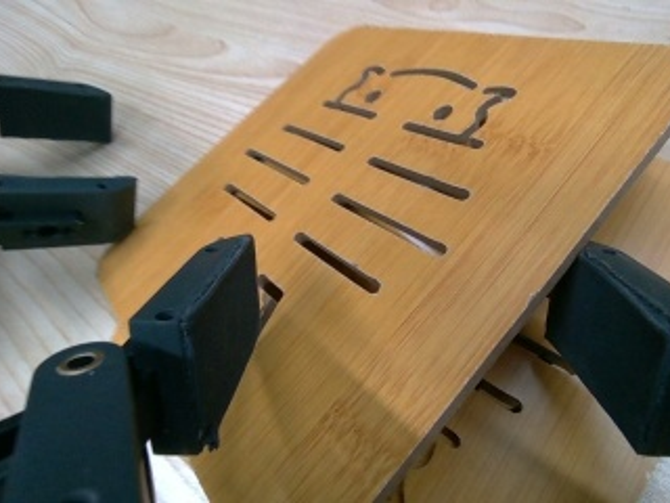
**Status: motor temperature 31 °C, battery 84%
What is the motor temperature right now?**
31 °C

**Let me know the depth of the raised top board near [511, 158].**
It's 0.096 m away.

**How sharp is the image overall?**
Slightly soft and a bit grainy

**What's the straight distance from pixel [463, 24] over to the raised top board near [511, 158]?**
approx 0.116 m

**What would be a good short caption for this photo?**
Gripper lifting a slotted wooden board

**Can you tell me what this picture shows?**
Dark gripper fingers are around a tilted wooden board with cut-out slots and a cartoon animal face, above another wooden board on a light wood-grain surface.

